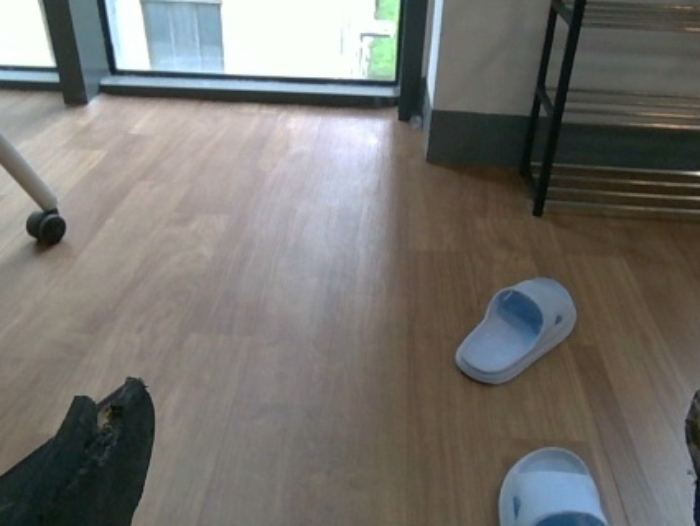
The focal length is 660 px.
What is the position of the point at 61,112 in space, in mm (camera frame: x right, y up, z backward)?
(-723, 376, -1650)

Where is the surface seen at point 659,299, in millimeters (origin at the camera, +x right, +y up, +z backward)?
(463, -54, -976)

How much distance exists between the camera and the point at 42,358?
85.5 cm

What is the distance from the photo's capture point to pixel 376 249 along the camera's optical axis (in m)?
1.089

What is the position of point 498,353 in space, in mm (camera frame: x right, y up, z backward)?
(187, -114, -828)

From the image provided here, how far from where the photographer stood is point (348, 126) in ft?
5.178

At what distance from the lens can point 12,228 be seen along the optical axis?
115.7 centimetres

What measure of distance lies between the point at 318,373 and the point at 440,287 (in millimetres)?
262

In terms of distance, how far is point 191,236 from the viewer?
1.123 m

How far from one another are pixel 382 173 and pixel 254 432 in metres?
0.731

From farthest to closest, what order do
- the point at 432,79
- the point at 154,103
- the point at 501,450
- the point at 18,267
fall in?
the point at 154,103 → the point at 432,79 → the point at 18,267 → the point at 501,450

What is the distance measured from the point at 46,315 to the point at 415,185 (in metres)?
0.711

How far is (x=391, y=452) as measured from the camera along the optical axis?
732 millimetres

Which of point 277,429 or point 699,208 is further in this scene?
point 699,208

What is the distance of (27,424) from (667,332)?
2.744ft

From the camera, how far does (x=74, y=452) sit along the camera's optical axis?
80mm

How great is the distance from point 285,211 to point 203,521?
651mm

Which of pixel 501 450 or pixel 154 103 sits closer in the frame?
pixel 501 450

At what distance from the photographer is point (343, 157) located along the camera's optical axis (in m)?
1.422

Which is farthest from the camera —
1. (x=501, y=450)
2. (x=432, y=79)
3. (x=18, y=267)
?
(x=432, y=79)

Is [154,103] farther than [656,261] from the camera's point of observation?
Yes

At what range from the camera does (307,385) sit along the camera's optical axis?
2.669 feet

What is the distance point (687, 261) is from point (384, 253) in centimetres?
49.9
